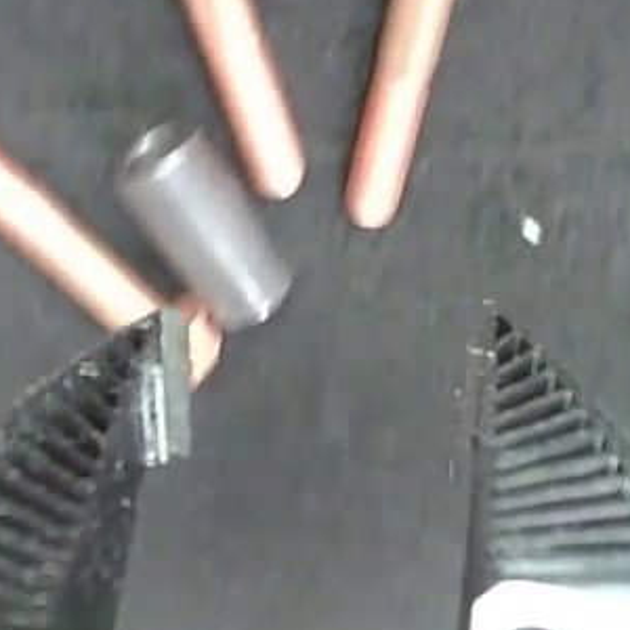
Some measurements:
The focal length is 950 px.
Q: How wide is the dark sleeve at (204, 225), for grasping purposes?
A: In reality, the dark sleeve at (204, 225) is 0.7 inches wide.
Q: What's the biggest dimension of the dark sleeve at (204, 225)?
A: From one end to the other, the dark sleeve at (204, 225) is roughly 1.5 inches.
